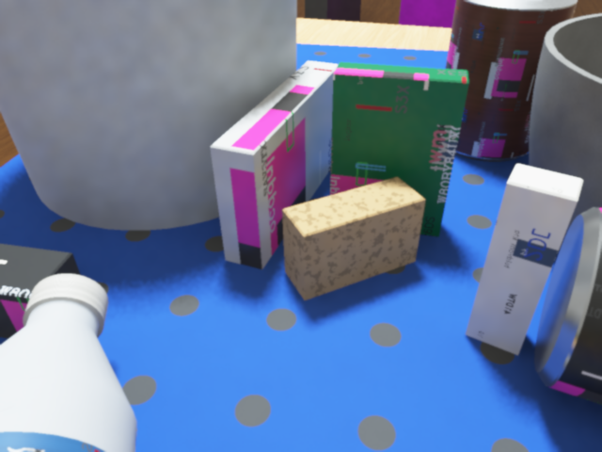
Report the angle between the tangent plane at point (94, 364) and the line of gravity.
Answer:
33 deg
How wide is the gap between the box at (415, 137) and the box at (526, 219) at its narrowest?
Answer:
6.0 cm
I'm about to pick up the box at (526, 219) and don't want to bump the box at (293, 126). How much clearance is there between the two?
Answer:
10.8 cm
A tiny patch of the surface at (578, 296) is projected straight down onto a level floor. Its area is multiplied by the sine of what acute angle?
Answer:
27 deg
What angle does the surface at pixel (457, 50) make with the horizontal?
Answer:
90 deg
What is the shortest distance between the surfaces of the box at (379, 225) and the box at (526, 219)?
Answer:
4.4 cm
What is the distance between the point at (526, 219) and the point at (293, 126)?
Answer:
13.1 cm
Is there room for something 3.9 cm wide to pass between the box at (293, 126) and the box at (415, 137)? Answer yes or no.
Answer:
No
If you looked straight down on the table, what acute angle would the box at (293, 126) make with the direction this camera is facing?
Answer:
22 deg
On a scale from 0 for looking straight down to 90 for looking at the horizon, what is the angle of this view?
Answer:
53 deg
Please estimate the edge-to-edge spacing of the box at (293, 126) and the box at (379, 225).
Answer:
1.2 cm
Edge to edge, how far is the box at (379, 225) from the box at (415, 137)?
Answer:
0.6 cm
